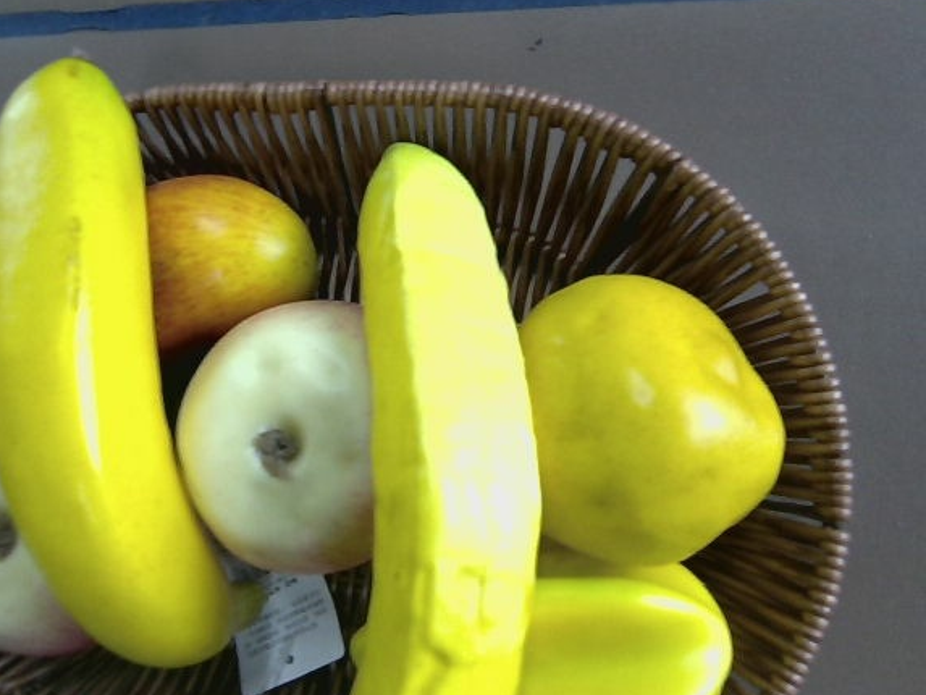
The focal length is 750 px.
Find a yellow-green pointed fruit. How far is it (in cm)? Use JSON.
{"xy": [453, 440], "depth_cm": 16.2}
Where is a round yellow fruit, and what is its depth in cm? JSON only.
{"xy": [661, 435], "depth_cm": 17.0}
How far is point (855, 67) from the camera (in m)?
0.231
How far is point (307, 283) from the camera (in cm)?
24.1
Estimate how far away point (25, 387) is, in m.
0.181
